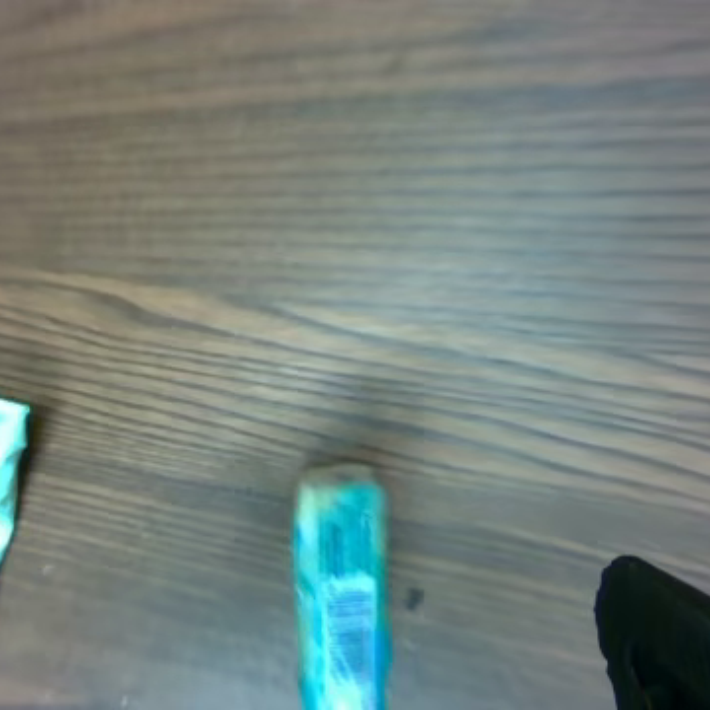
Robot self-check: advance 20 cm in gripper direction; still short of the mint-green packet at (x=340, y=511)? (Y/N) N
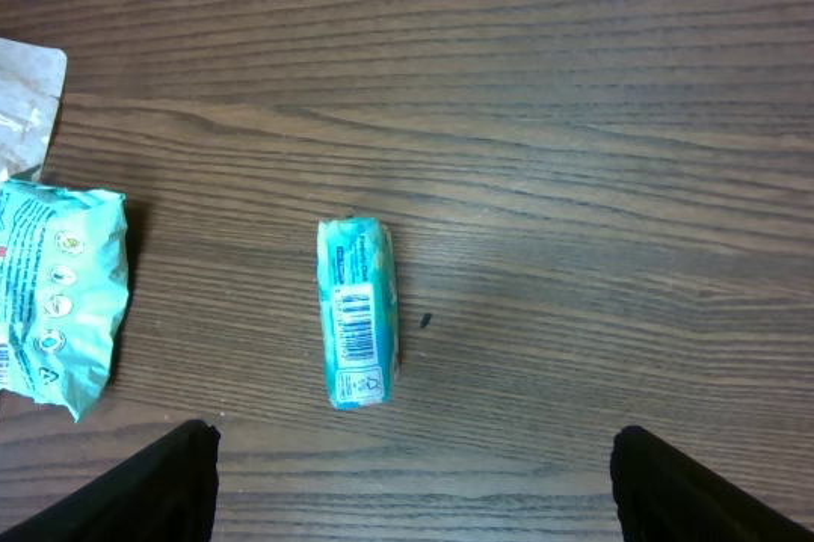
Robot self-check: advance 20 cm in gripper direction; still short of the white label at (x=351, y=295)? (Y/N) N
